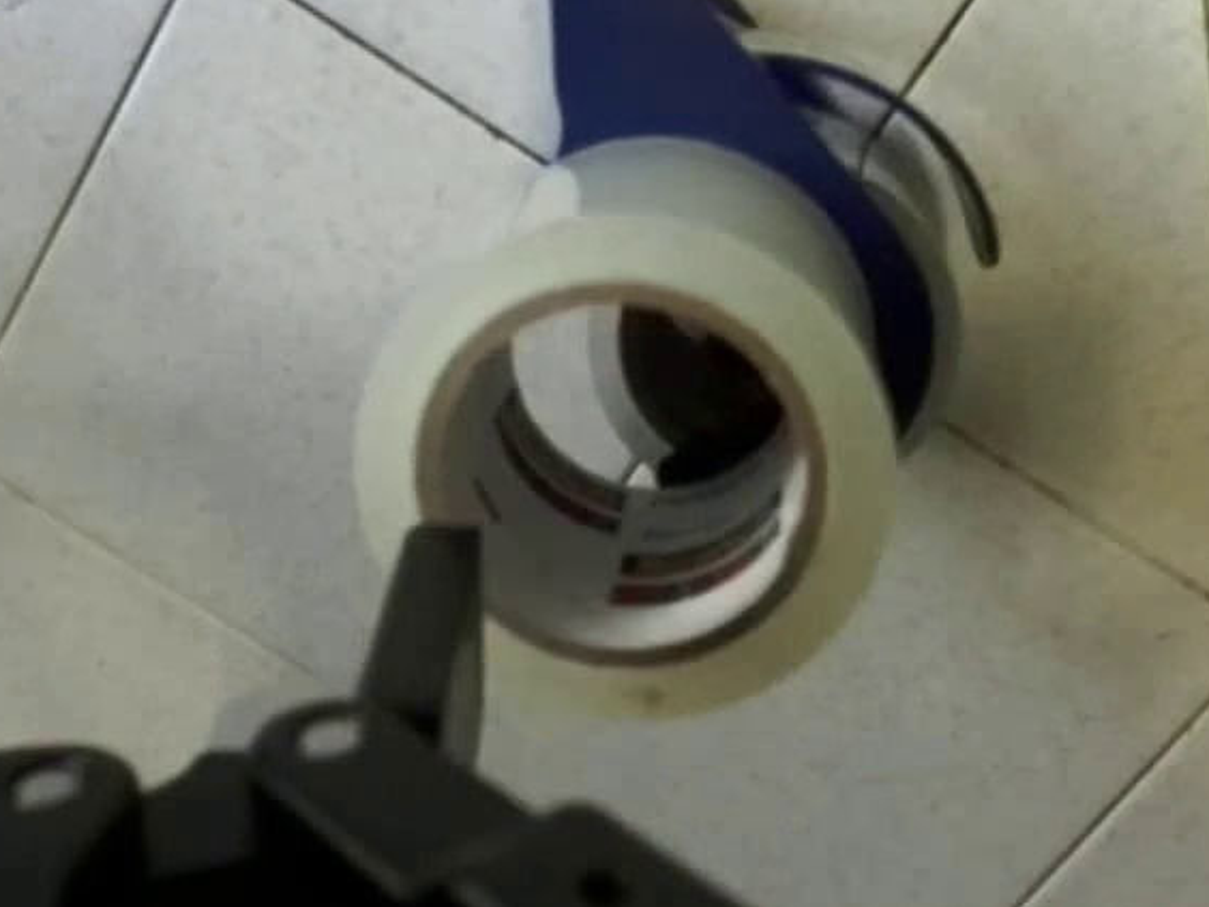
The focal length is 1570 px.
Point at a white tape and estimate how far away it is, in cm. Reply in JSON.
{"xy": [678, 569], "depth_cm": 18.7}
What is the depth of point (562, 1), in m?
0.199
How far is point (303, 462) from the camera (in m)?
0.284
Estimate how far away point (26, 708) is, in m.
0.309
